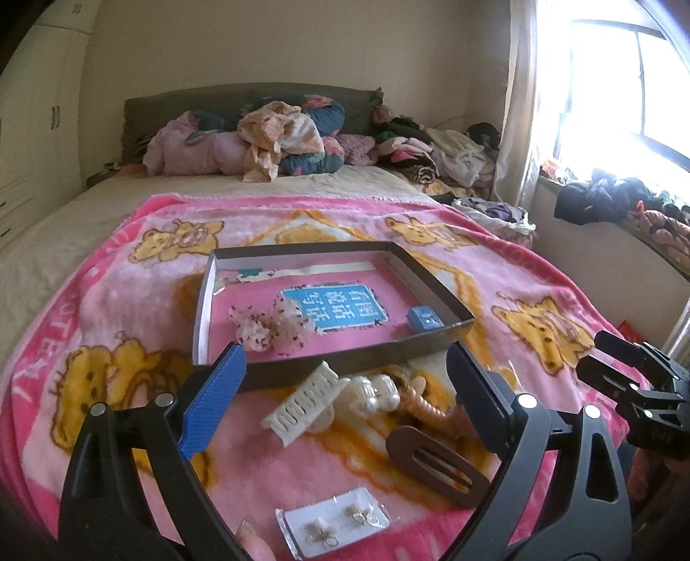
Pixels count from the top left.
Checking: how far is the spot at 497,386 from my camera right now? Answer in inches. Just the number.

3.0

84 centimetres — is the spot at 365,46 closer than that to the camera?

no

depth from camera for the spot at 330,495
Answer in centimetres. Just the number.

14.5

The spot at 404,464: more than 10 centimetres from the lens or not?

yes

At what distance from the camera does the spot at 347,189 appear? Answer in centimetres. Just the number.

100.3

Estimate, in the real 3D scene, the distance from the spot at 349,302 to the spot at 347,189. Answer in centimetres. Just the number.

75.3

